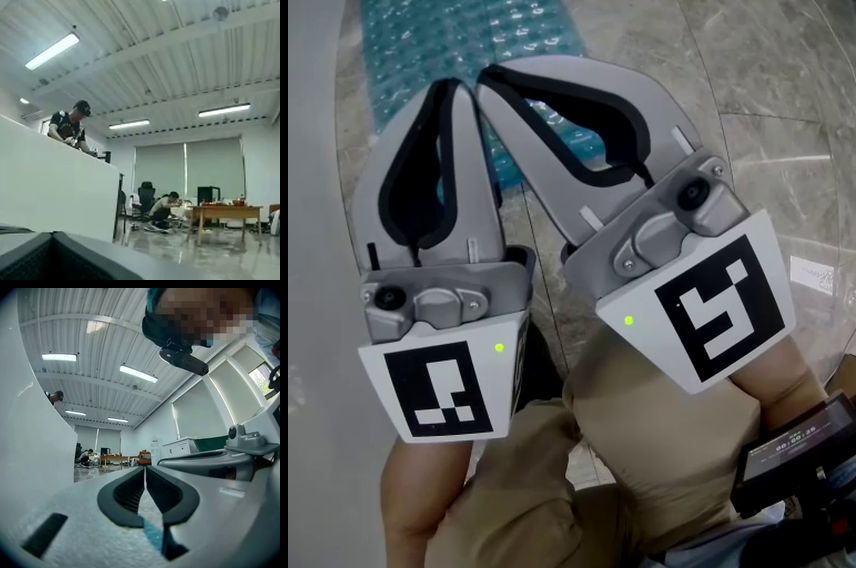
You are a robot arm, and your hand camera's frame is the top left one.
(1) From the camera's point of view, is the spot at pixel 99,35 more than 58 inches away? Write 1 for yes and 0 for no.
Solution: 1
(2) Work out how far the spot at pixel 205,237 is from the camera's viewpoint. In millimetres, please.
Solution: I'd say 2619 millimetres.
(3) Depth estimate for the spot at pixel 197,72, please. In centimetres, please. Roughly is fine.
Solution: The camera is 384 centimetres from the spot at pixel 197,72.
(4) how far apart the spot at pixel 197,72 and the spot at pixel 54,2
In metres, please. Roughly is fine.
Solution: About 2.91 metres, straight-line.
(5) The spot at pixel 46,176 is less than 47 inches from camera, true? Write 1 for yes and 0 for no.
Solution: 1
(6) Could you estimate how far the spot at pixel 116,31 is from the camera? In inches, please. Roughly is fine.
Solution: Estimated at 112 inches.
